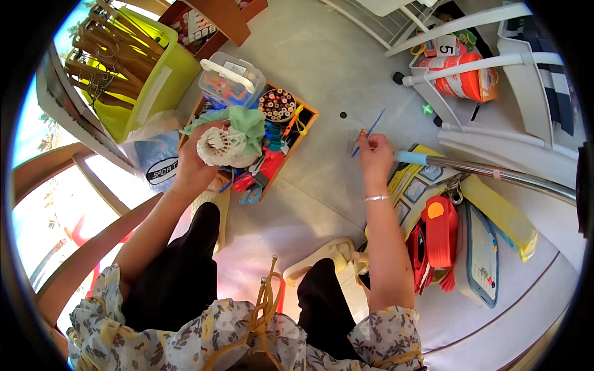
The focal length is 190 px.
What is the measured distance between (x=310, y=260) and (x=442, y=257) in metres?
0.392

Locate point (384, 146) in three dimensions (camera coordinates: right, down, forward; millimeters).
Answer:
(160, -86, 336)

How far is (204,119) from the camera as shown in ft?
0.915

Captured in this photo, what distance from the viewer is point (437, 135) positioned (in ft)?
1.461

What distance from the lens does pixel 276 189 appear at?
47.8 cm

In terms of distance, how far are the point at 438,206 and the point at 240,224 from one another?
485 mm

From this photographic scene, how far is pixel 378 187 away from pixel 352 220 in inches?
9.05

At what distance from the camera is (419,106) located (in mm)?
412

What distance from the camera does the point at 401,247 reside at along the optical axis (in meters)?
0.277

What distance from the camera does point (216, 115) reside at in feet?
0.908

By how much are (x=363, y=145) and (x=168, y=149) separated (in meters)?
0.445

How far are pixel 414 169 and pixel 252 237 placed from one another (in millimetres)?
473

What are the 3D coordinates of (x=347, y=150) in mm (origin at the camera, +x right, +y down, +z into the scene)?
(111, -100, 451)

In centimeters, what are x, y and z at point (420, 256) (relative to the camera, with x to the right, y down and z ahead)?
(24.0, 13.2, 31.3)

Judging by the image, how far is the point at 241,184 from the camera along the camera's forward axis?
359 mm

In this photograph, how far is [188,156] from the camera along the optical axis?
0.230m

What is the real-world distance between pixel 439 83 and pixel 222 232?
0.664 meters

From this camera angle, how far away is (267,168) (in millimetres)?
330
